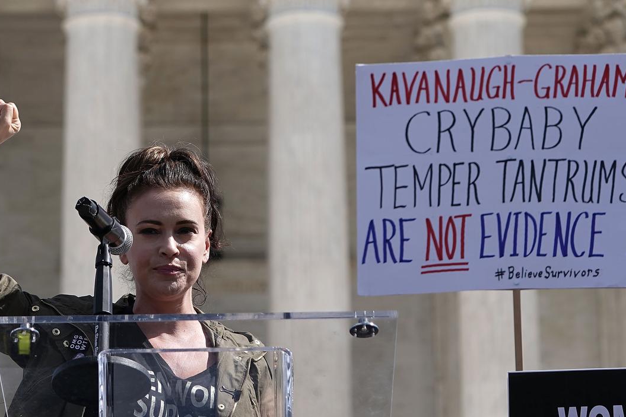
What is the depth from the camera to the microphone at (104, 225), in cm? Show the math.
Edge pixels: (78, 200), (128, 250)
Real size across the view ≈ 32.8 cm
Apparent size = √((128 − 78)² + (250 − 200)²) = 71 px
Focal length ≈ 1210 px
Distance from the camera = focal length × real size / apparent size = 1210 × 32.8 / 71 = 559.0 cm
